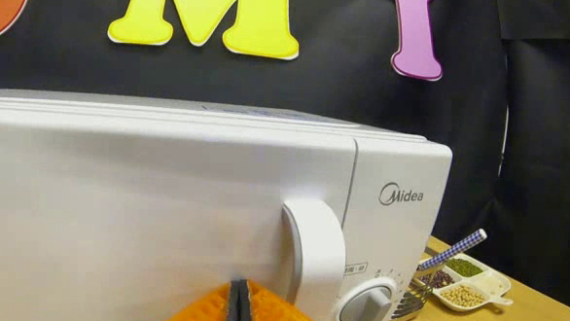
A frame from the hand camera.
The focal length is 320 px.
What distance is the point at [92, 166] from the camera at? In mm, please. 97 mm
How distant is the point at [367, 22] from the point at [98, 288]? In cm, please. 64.6 cm
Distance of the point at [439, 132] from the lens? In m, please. 0.680 m
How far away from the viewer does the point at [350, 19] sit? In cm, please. 55.2 cm
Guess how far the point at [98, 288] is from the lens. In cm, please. 10.7 cm
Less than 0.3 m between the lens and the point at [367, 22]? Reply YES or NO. NO
